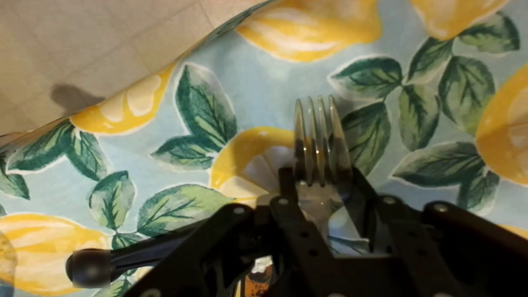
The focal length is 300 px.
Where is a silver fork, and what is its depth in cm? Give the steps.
Location: (321, 166)
Endpoints: (297, 182), (351, 170)
Size in pixels = sqrt((351 - 297)^2 + (182 - 170)^2) = 55 px
True size: about 2.7 cm
Depth = focal length * true size / size in pixels = 300 * 2.7 / 55 = 14.7 cm
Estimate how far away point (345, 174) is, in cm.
14.7
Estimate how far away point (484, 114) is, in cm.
15.3
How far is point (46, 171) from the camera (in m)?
0.17
